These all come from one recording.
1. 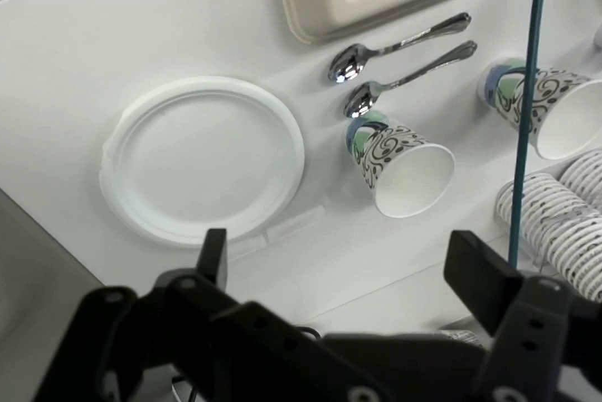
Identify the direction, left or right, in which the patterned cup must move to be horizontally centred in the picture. Left
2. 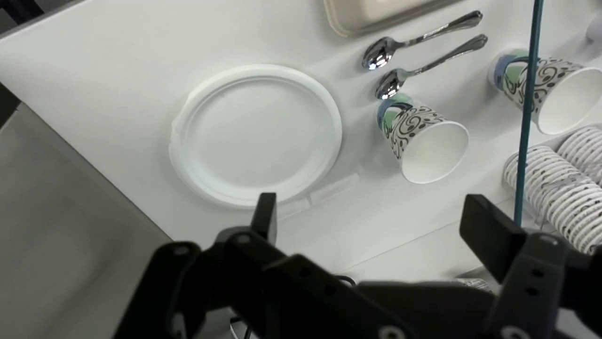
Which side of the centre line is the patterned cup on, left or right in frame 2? Right
